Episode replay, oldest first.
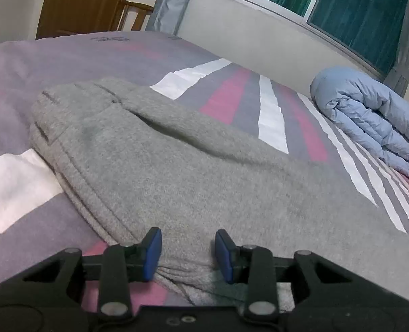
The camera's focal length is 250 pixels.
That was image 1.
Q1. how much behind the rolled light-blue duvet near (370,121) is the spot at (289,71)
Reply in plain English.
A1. 770 mm, approximately.

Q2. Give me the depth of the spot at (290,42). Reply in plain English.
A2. Around 1479 mm.

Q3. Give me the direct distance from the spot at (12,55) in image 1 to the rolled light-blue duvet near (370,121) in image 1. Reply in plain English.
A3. Roughly 1075 mm in a straight line.

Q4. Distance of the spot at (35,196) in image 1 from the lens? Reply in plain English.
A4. I'd estimate 136 mm.

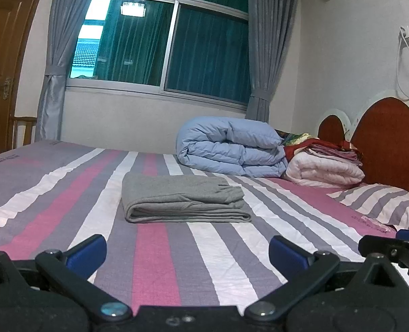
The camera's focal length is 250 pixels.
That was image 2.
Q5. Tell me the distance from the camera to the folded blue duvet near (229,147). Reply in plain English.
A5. Close to 1184 mm.

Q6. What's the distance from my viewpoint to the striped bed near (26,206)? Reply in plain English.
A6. Looks like 423 mm.

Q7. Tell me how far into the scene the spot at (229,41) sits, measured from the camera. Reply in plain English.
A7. The depth is 2054 mm.

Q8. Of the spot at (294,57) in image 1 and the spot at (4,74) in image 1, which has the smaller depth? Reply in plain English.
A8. The spot at (4,74) in image 1, by the look of it.

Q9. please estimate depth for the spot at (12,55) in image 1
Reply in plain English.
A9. I'd estimate 296 mm.

